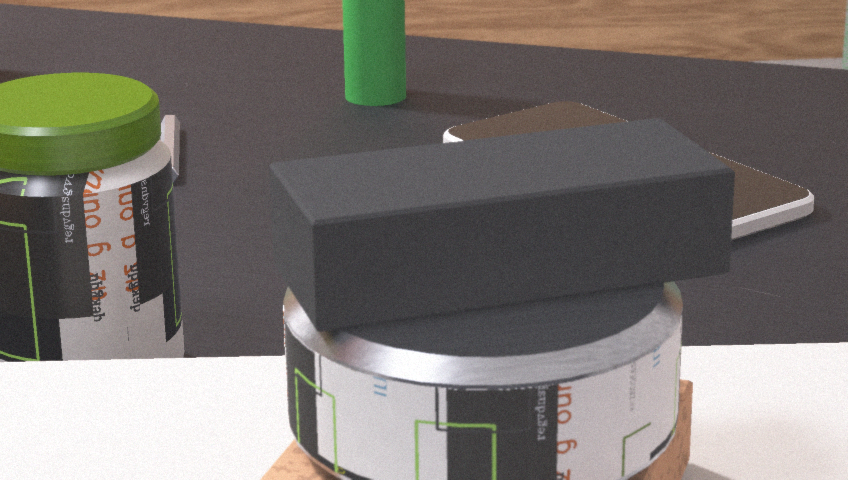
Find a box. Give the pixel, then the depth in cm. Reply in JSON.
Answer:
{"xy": [498, 221], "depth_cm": 37.2}

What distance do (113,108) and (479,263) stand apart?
21.7cm

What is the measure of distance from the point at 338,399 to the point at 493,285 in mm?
39

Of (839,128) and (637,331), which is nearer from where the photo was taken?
(637,331)

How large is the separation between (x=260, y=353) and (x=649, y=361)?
0.27m

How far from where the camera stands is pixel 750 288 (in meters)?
0.66

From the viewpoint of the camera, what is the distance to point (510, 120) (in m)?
0.82

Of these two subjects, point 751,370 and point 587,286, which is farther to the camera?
point 751,370

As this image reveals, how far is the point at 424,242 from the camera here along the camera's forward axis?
0.37 metres

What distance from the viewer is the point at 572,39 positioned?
10.869 ft

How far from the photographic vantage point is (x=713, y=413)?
1.502 ft

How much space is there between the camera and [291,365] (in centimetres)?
38.7

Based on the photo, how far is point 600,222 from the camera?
380 millimetres

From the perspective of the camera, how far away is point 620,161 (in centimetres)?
39.0

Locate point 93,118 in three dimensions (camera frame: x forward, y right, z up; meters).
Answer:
(0.550, -0.098, 0.036)

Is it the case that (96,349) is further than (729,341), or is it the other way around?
(729,341)

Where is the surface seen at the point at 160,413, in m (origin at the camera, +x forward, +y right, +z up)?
(0.461, -0.066, -0.043)

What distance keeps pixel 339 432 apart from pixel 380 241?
4.0 centimetres
